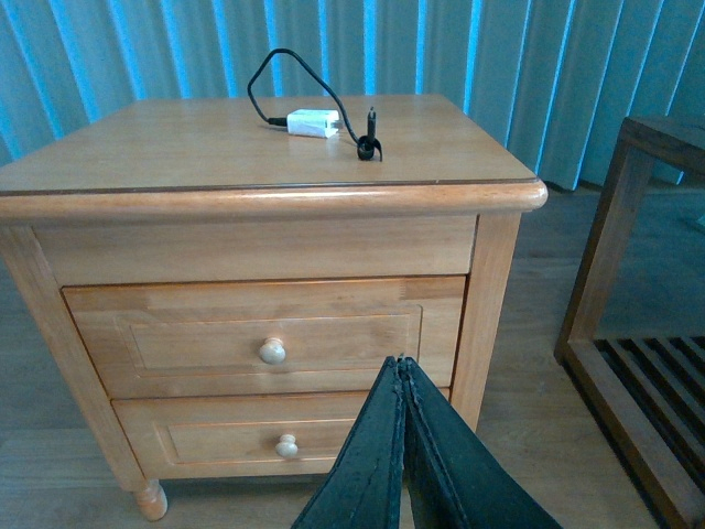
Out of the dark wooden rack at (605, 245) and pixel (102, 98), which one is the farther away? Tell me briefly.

I'd go with pixel (102, 98).

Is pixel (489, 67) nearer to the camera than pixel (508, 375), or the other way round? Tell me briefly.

It's pixel (508, 375).

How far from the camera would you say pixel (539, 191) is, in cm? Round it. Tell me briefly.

The depth is 36cm.

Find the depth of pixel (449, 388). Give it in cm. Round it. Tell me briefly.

Roughly 49cm from the viewpoint.

